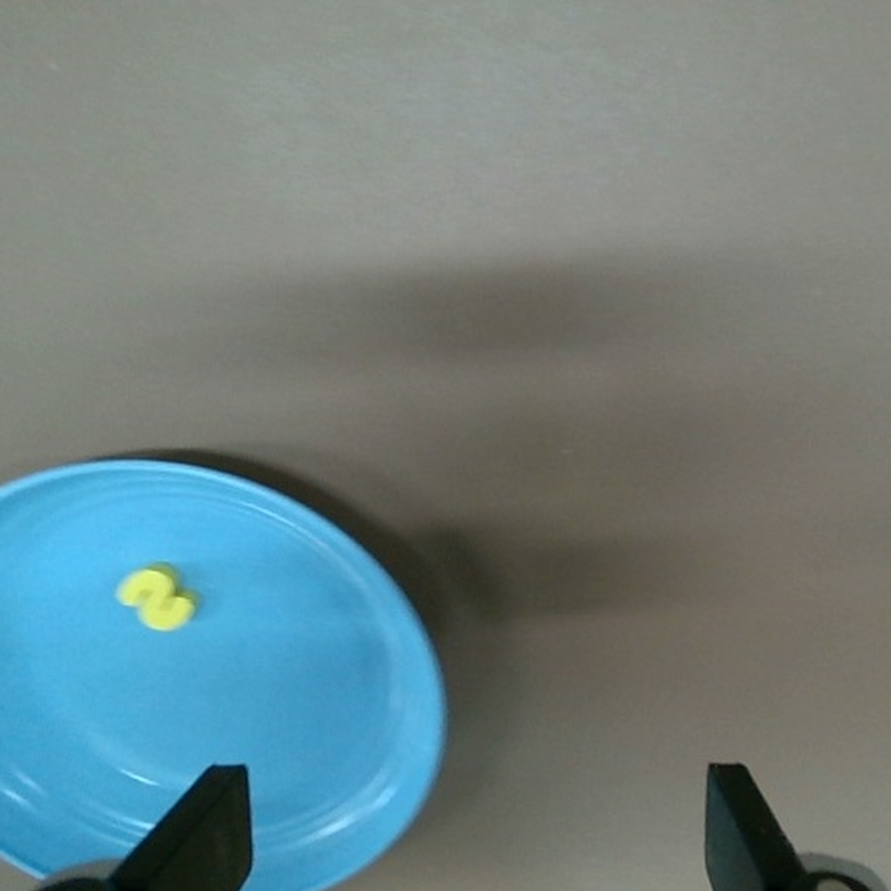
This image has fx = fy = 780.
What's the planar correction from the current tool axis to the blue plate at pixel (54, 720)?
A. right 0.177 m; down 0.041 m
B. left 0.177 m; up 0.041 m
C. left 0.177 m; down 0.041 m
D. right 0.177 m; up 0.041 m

C

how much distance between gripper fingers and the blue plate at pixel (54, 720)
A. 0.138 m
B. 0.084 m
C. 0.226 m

C

